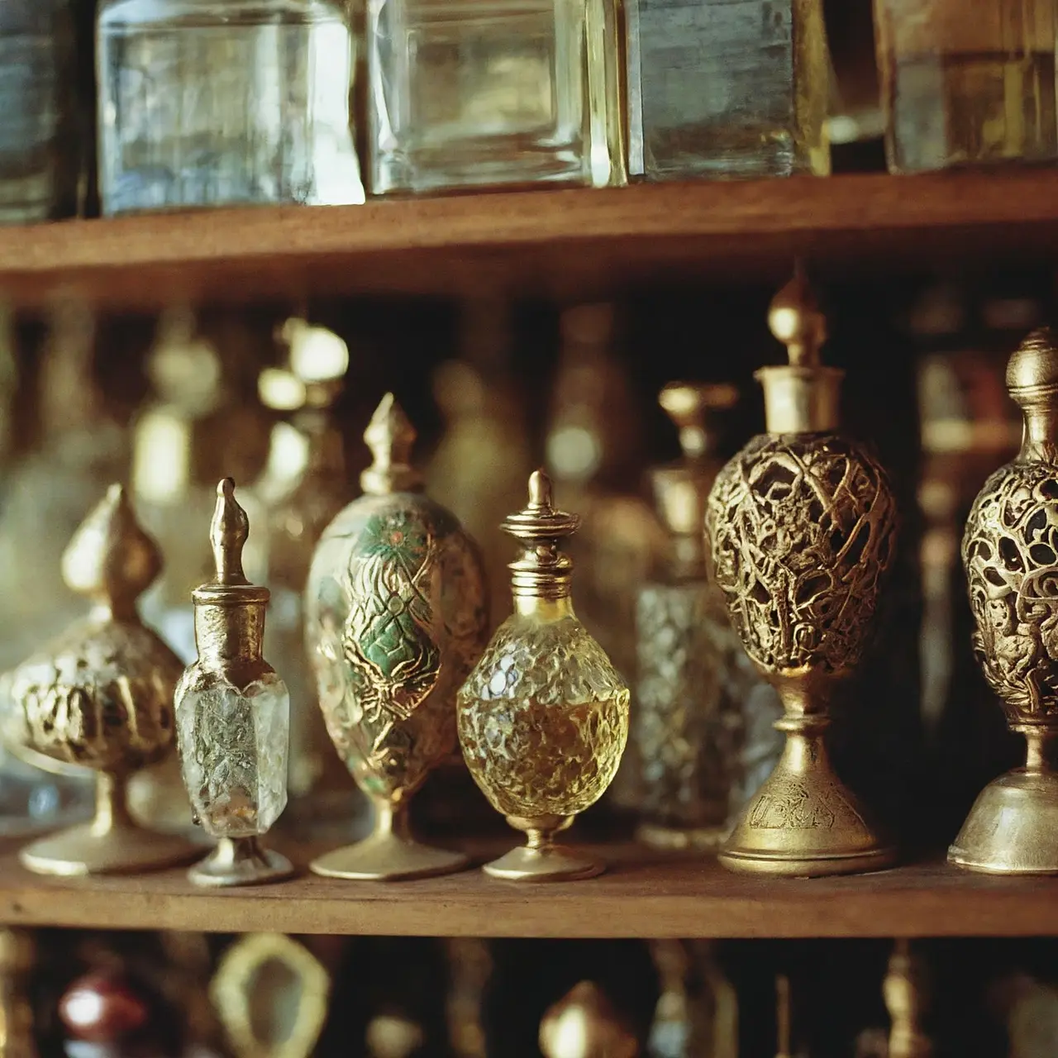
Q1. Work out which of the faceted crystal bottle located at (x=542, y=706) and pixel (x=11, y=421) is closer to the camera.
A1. the faceted crystal bottle located at (x=542, y=706)

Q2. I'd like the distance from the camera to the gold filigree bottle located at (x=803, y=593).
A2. approx. 0.534m

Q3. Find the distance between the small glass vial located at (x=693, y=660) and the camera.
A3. approx. 0.584m

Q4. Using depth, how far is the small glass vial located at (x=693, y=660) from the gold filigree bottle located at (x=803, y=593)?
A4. approx. 0.058m

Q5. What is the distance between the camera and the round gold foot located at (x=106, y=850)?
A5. approx. 0.564m

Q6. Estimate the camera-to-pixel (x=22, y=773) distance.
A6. approx. 0.645m

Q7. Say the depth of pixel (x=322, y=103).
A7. approx. 0.564m

